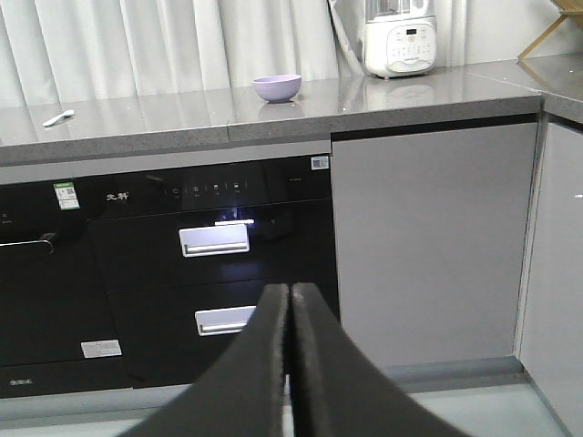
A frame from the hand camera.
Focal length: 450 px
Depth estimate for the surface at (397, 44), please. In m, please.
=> Around 1.34 meters.
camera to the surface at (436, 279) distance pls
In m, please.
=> Around 1.16 meters.
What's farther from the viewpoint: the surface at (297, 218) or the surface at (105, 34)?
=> The surface at (105, 34).
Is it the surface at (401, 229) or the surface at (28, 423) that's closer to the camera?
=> The surface at (401, 229).
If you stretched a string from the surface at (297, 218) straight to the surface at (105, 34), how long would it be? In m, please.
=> Around 0.95 meters.
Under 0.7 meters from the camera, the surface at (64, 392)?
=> Nope.
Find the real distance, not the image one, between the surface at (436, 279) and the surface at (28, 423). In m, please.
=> Around 1.28 meters.
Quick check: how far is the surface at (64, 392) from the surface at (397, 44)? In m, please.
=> Around 1.40 meters.
